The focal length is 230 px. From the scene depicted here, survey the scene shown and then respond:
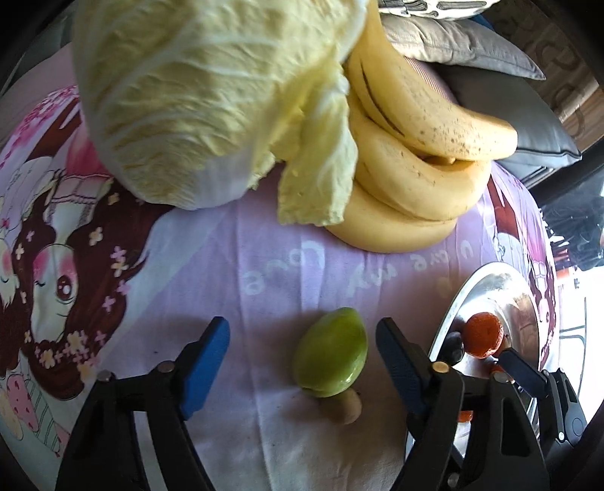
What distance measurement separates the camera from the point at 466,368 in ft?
0.502

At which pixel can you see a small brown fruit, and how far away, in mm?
(345, 410), 109 mm

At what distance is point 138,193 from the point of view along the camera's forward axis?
9.6 centimetres

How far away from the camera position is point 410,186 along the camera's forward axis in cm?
11.0

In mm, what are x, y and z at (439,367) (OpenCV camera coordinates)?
(51, 40, 68)

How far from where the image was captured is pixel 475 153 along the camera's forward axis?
0.104 m

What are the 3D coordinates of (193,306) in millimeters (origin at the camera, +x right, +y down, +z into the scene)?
(-62, 27, 121)

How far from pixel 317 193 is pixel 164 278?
0.106 meters

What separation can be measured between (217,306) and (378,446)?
15.1 centimetres

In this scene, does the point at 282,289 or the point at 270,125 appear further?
the point at 282,289

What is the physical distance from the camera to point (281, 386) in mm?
120

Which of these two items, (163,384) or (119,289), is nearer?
(163,384)

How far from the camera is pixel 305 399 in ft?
0.399

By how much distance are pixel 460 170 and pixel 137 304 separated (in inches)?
8.97

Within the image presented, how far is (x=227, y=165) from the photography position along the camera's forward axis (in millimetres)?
74

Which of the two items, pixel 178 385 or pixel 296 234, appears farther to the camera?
pixel 296 234

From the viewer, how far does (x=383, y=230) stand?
13.8cm

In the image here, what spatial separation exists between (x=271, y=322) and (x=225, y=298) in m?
0.030
